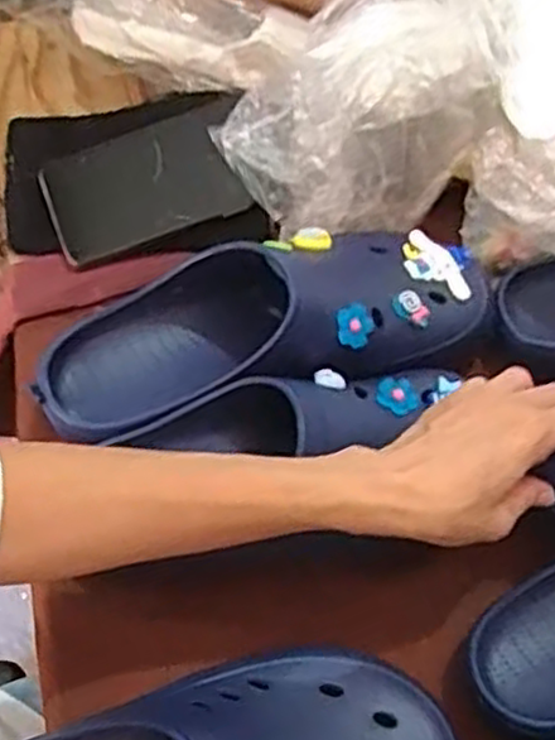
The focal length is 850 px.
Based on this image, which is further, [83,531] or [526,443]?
[526,443]

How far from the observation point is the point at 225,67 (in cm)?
66.5

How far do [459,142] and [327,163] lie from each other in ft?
0.305

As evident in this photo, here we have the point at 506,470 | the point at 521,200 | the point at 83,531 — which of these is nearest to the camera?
the point at 83,531

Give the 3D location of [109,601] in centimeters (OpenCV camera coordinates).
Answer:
(-10.4, 14.3, 50.6)

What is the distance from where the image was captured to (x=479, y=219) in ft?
2.094

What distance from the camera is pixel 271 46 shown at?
638mm

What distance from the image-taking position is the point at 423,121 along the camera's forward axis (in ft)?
1.887

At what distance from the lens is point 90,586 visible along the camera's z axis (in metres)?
0.510

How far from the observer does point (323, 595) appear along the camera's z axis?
521mm

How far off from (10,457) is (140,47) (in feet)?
1.218

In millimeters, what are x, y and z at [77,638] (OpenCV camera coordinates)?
(-121, 162, 491)

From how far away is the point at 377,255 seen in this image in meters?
0.580

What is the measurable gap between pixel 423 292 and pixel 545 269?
0.361 ft

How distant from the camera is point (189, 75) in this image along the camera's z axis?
68.5 centimetres

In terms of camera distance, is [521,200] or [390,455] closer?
[390,455]

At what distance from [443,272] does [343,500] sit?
22.4 centimetres

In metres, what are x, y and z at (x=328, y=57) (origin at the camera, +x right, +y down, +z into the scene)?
(0.029, -0.178, 0.550)

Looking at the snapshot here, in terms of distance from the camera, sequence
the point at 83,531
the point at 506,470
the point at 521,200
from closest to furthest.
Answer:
the point at 83,531
the point at 506,470
the point at 521,200

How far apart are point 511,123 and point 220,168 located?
0.191 metres

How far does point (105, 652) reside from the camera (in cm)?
48.7

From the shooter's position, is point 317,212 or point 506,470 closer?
point 506,470

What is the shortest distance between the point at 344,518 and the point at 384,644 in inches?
5.69
